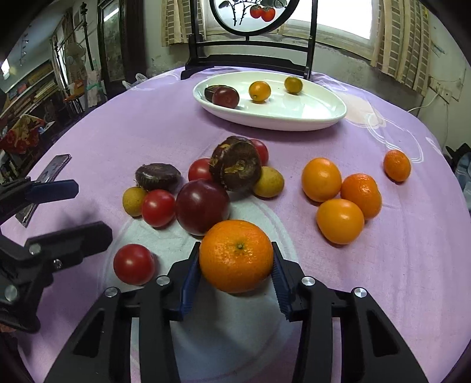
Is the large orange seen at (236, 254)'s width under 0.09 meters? yes
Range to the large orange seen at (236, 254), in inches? 3.6 inches
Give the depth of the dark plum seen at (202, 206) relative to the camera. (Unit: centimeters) 11.5 centimeters
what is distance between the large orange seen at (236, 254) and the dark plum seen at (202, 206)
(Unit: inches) 1.6 inches
